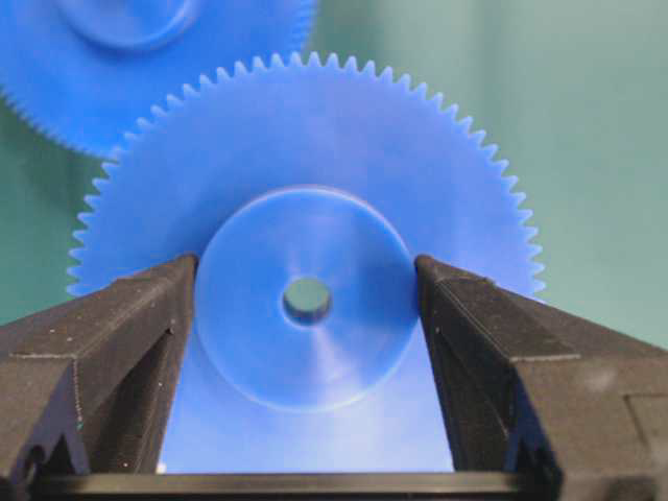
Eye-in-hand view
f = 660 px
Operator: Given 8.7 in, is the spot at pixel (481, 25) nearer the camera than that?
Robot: nope
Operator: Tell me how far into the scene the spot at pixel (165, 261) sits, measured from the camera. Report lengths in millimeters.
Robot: Roughly 169 mm.
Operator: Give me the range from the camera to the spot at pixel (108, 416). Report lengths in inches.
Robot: The camera is 5.1 in from the spot at pixel (108, 416).
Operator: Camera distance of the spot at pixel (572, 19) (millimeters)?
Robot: Around 336 mm.
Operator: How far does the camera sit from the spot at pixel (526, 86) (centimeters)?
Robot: 33.5 cm.
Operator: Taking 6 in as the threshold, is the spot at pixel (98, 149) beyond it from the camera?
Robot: yep
